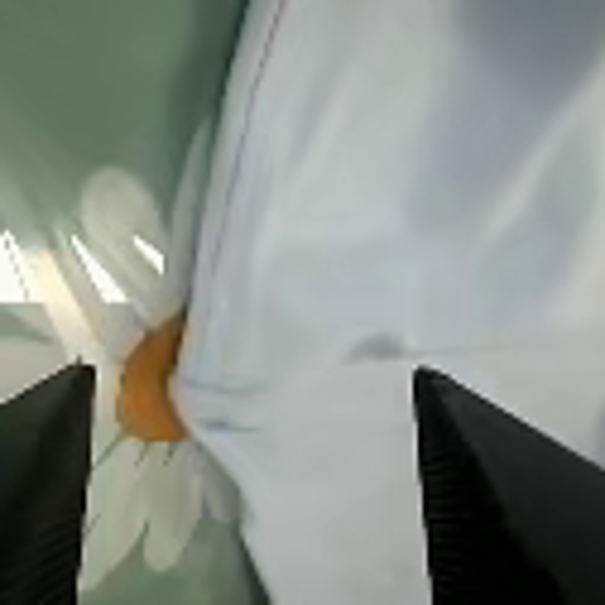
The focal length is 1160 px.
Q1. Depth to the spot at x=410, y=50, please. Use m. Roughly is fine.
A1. Approx. 0.22m

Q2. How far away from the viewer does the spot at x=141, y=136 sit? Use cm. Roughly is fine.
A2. Approx. 19cm

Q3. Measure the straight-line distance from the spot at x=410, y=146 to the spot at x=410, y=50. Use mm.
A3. Approx. 24mm

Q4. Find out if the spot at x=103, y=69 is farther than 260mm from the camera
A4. No

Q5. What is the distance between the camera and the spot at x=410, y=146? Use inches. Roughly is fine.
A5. Approx. 9in

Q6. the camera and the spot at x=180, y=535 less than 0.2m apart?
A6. No

